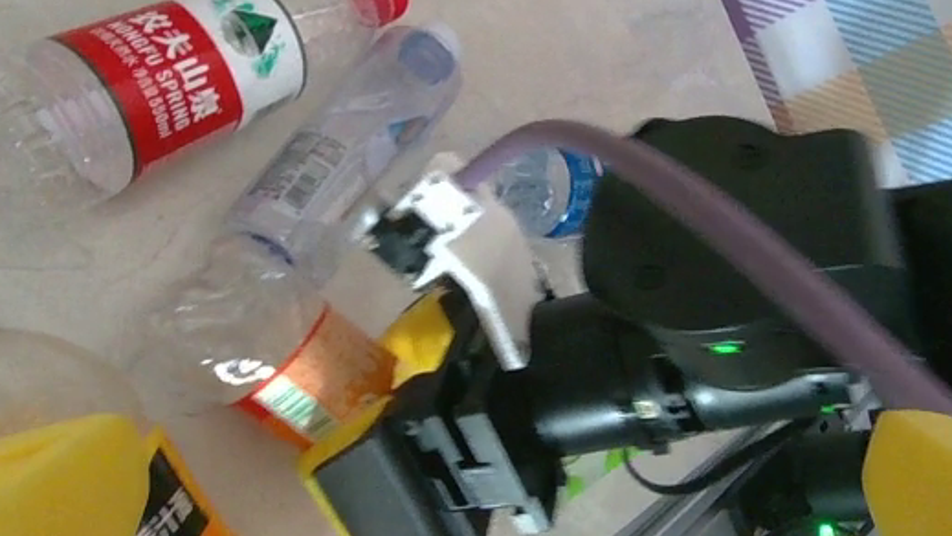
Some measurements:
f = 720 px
Prompt: need to line the fingers up with the orange-red label near [338, 369], which way, left or right?
Response: With respect to the fingers, the orange-red label near [338, 369] is located on the left.

Prompt: Report the distance the orange-red label near [338, 369] lies ahead of the fingertips along the gripper's heading. I need it in cm. No need to be exact.
Response: The orange-red label near [338, 369] lies ahead of the gripper tips, along the gripper axis, by 15 centimeters.

